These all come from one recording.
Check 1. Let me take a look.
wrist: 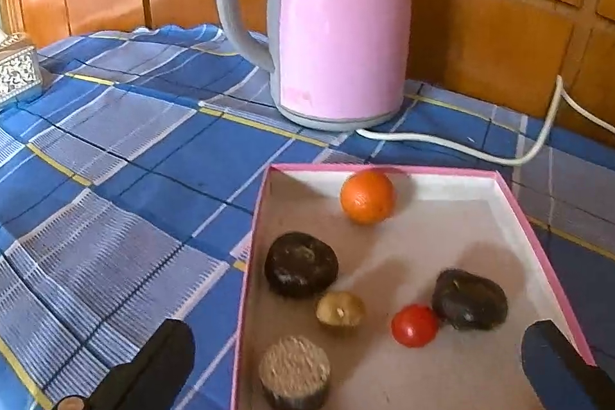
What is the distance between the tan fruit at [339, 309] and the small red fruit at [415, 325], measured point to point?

~4.2cm

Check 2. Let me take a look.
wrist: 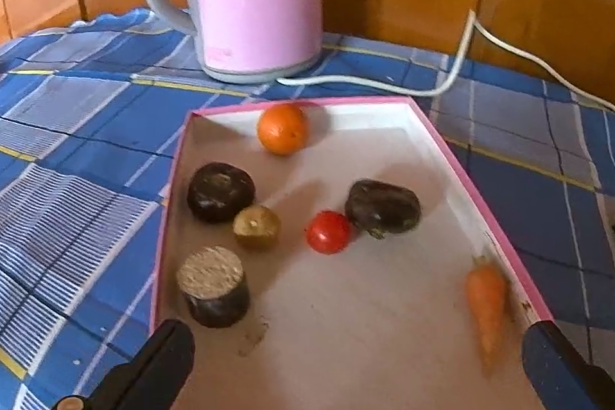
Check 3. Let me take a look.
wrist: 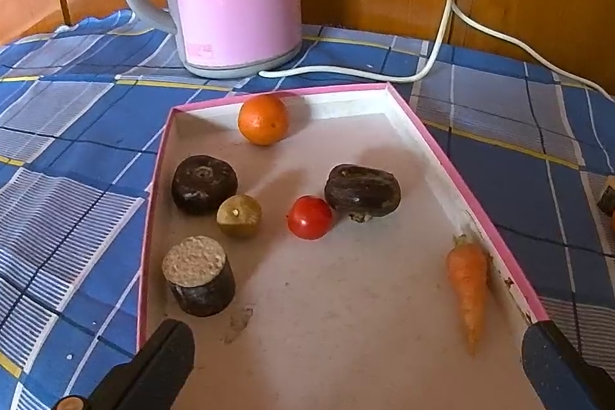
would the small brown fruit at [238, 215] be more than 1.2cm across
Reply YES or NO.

YES

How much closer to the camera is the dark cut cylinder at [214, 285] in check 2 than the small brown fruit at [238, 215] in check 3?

4.0cm

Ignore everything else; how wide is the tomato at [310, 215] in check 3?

~2.7cm

